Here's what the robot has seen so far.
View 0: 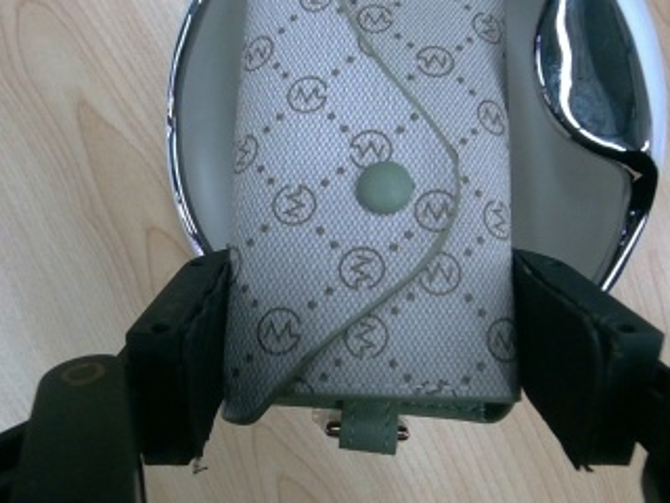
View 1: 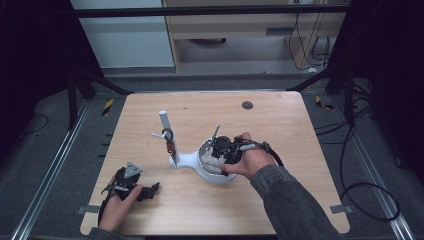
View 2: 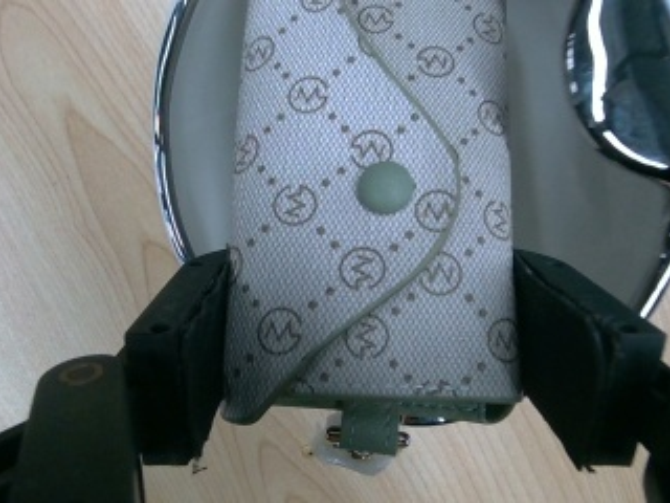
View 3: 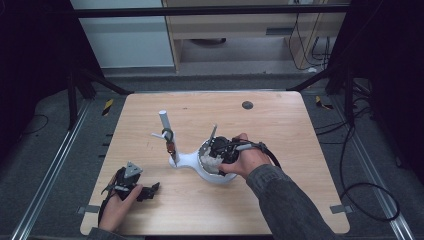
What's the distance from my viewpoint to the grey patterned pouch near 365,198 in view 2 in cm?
About 8.5 centimeters
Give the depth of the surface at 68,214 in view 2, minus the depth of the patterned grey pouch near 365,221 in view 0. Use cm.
8.8 centimeters
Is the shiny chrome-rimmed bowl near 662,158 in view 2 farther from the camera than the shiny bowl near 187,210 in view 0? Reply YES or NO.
NO
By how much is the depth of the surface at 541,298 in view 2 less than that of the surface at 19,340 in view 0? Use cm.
10.0 centimeters
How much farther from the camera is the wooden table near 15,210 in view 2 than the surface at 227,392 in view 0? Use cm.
8.6 centimeters
